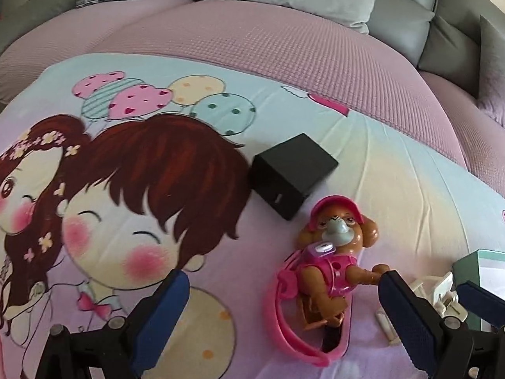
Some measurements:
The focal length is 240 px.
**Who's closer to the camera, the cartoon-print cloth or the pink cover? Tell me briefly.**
Going with the cartoon-print cloth.

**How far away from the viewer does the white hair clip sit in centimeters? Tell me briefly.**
Estimated at 10.9 centimeters.

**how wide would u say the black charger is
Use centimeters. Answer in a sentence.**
It's about 4.0 centimeters across.

